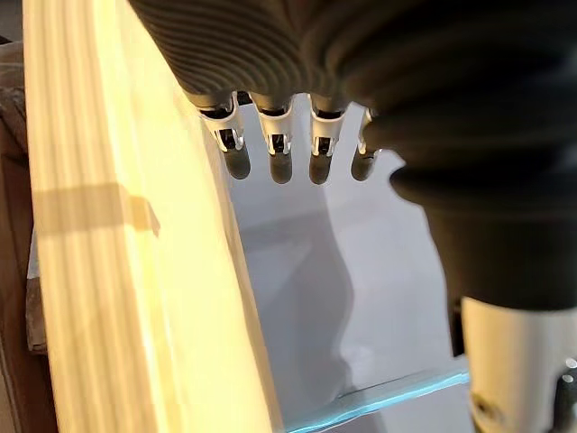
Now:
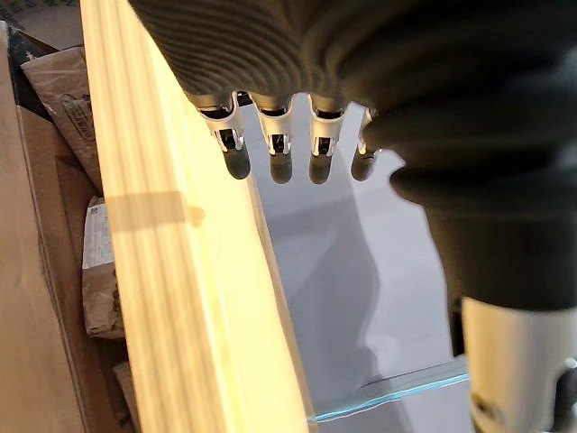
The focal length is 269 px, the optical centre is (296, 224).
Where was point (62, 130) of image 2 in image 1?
[11, 126]
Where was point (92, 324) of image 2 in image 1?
[35, 340]
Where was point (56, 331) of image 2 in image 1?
out of view
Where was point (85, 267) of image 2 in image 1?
[30, 277]
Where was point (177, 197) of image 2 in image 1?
[117, 197]
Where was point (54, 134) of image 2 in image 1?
[2, 131]
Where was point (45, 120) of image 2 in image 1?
out of view
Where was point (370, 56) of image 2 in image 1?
on the gripper
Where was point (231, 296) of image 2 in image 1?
[179, 308]
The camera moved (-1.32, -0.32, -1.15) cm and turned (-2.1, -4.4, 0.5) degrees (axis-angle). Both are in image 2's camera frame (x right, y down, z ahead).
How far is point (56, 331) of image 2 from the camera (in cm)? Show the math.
Match in image 1: out of view, so can't triangulate
Depth by eye: about 29.9 cm
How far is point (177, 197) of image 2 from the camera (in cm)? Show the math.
Match in image 1: (117, 197)
Lens distortion: small
With the camera's turn undone = (117, 197) rotated by (2.1, 4.4, -0.5) degrees = (144, 190)
Parallax in x = 144 - 177 = -33 px
Pixels from centre = 144 - 296 = -152 px
Depth = (focal length * move right - pixels from centre * move ahead) / parallax = (269 * (-1.32) - (-152) * (-1.15)) / (-33) = (-355.08 - 174.8) / (-33) = -529.88 / (-33) = 16.1 cm
